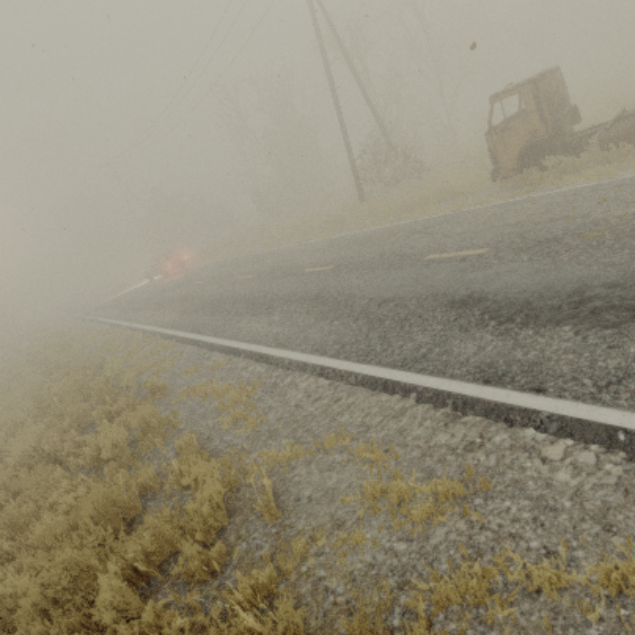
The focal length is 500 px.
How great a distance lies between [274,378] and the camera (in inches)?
326

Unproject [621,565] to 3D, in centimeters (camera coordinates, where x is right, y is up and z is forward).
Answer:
(170, -139, 284)

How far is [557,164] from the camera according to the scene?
13.1 metres

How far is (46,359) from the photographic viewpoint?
63.7 ft

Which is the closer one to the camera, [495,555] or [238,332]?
[495,555]

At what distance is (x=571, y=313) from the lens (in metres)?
5.68

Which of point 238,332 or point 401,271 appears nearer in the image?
point 401,271

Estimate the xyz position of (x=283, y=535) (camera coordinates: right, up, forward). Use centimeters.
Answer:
(-31, -199, 455)

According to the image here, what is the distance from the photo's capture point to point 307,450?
5764mm

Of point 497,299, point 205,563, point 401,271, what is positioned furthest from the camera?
point 401,271

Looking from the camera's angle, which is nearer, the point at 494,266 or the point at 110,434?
the point at 110,434

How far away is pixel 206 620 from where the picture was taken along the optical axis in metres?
4.00

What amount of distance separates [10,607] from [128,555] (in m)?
1.40

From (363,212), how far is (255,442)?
16051 millimetres

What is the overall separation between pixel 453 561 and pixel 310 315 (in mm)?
6856

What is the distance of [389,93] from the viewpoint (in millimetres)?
26201

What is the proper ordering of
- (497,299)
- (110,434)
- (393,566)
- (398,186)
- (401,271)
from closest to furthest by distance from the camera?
1. (393,566)
2. (497,299)
3. (110,434)
4. (401,271)
5. (398,186)

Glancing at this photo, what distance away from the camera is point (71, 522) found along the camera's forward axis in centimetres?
583

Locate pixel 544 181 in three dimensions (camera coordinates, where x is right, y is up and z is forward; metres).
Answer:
(5.89, 3.53, 13.33)

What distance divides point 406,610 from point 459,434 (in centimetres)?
188
